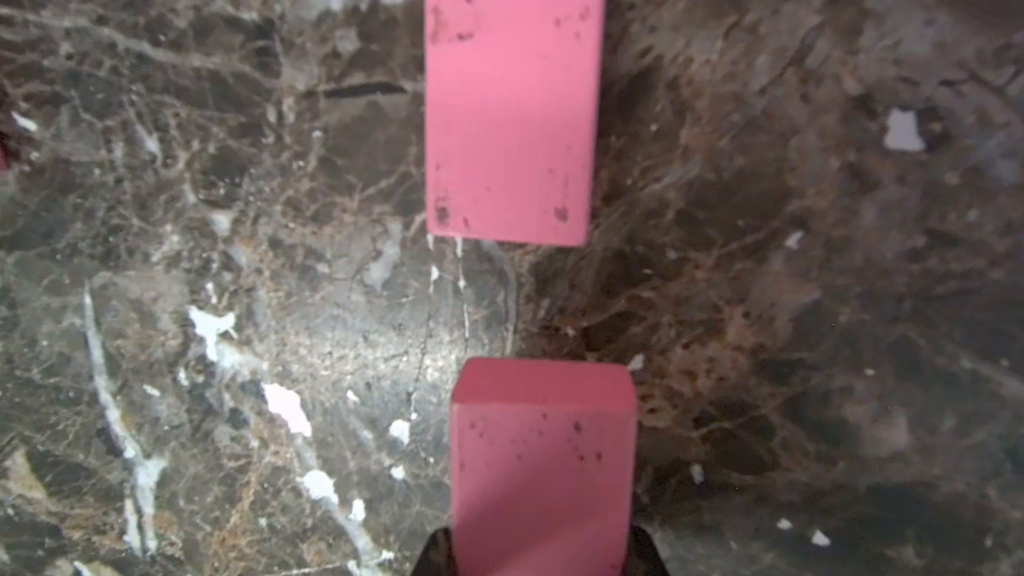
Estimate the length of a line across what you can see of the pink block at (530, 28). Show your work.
Physical size ≈ 2.8 cm
Edge pixels: (424, 28), (603, 28)
Size in pixels = 603 - 424 = 179 px
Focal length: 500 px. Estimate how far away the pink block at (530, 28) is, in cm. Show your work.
Distance from the camera = focal length × physical size / size in pixels = 500 × 2.8 / 179 = 7.8 cm
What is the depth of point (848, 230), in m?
0.091
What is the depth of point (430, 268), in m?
0.105
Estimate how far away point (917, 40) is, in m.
0.083
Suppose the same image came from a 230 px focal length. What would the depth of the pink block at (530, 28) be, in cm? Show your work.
Distance from the camera = focal length × physical size / size in pixels = 230 × 2.8 / 179 = 3.6 cm
